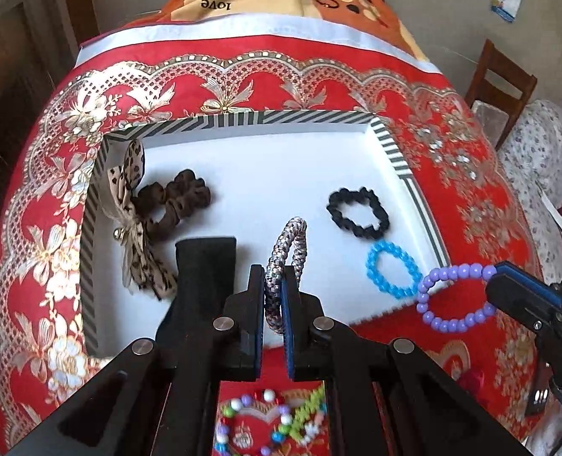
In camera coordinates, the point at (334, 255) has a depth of 243 millimeters.
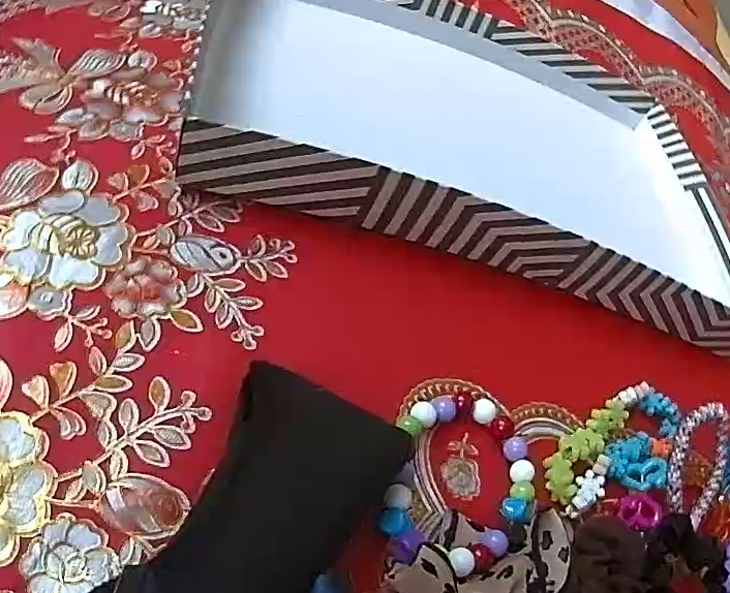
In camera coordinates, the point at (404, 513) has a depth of 195 millimeters.
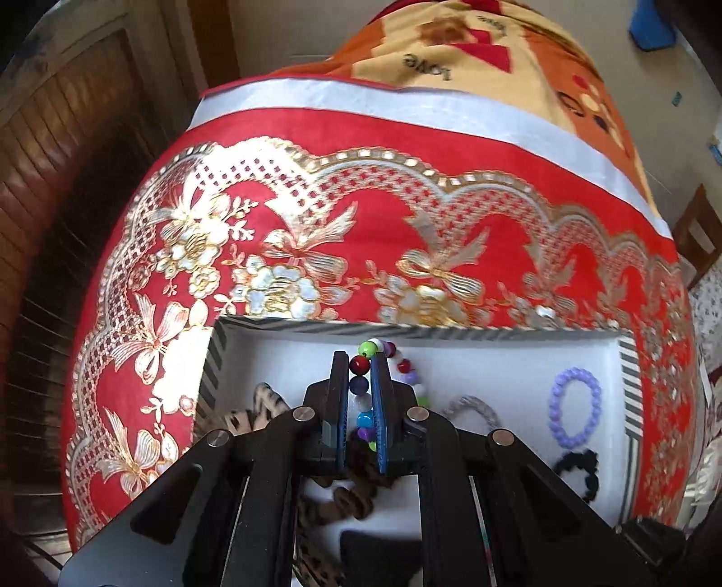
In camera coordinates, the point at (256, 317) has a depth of 145 millimeters.
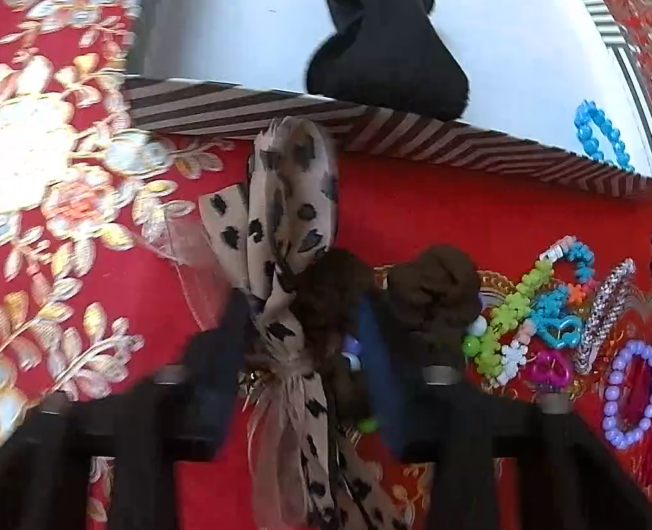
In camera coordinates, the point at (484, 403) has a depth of 77 millimeters.
